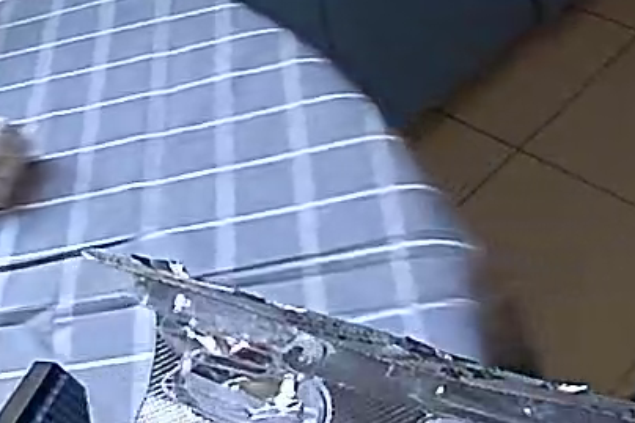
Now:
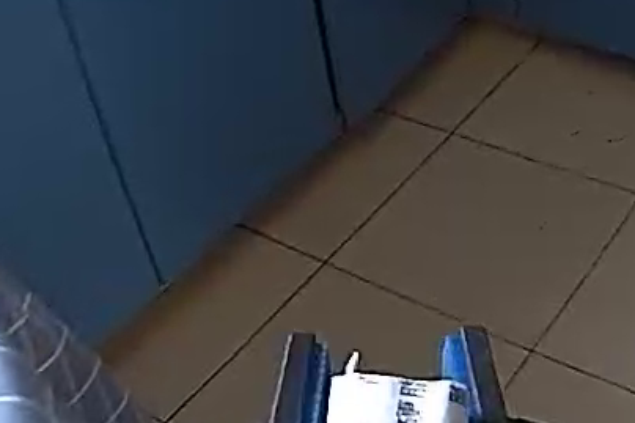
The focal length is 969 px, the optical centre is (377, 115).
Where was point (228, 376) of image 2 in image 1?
hidden
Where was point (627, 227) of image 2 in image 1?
out of view
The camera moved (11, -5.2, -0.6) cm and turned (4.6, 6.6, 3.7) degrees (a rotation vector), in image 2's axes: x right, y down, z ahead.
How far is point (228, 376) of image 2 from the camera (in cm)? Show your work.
Same point in image 1: hidden, so can't triangulate
Estimated depth ~ 109.1 cm
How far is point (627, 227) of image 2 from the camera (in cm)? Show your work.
Same point in image 1: out of view, so can't triangulate
Estimated depth ~ 121.3 cm
